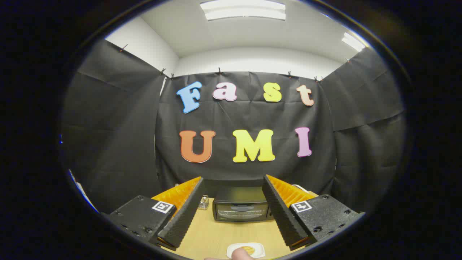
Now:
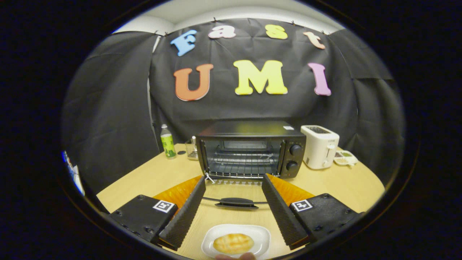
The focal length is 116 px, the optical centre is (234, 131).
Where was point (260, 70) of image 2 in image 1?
[254, 140]
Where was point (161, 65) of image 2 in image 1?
[167, 119]
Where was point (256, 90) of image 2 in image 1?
[249, 158]
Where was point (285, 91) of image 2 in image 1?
[273, 158]
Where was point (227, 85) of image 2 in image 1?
[226, 153]
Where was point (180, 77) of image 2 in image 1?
[185, 139]
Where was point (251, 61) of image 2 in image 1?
[247, 131]
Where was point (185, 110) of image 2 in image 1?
[190, 170]
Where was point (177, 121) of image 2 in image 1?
[182, 178]
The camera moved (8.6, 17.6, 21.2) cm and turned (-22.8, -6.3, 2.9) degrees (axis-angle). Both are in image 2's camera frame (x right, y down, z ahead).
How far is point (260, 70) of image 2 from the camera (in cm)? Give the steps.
In image 1: (254, 140)
Lens distortion: too large to triangulate
Depth by eye ~ 67.2 cm
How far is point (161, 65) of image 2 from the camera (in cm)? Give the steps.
In image 1: (167, 119)
Lens distortion: too large to triangulate
Depth by eye ~ 65.6 cm
